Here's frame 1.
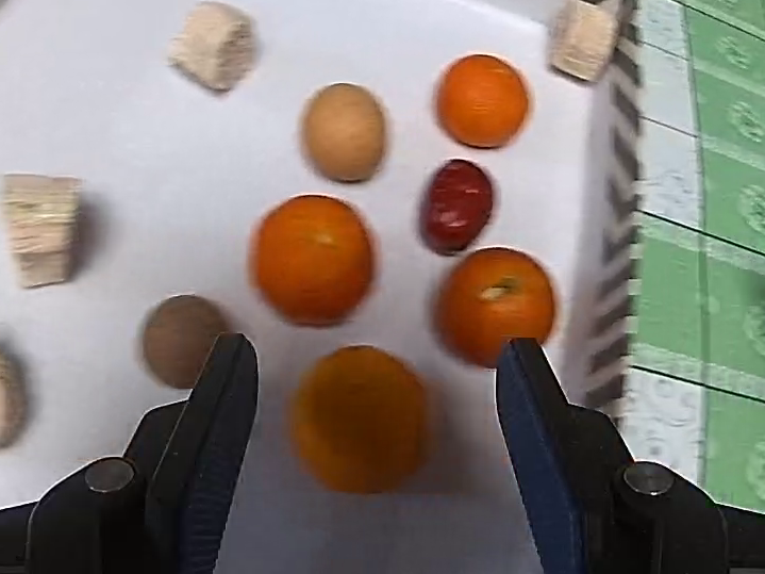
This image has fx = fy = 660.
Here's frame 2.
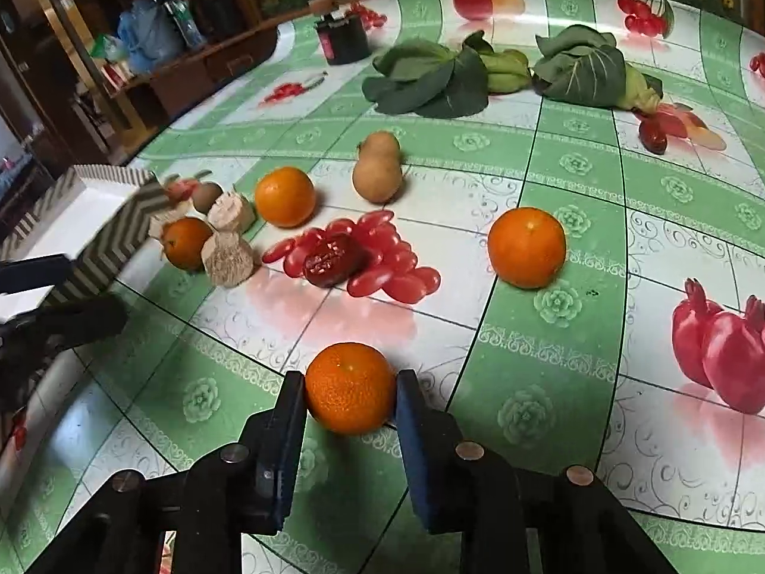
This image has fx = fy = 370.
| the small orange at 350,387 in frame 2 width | 0.028 m |
